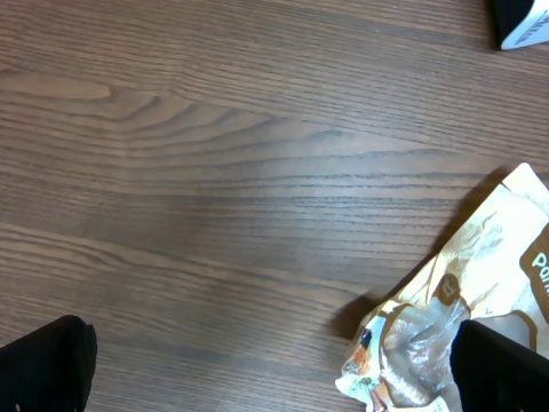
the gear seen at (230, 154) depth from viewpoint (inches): not in the image
range the spot at pixel (509, 23) to the spot at pixel (85, 66) (inches): 12.9
the spot at pixel (176, 326) z-depth (inches): 11.6
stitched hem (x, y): stitched hem not found
bag position in the image: (494, 285)
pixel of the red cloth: no red cloth in view
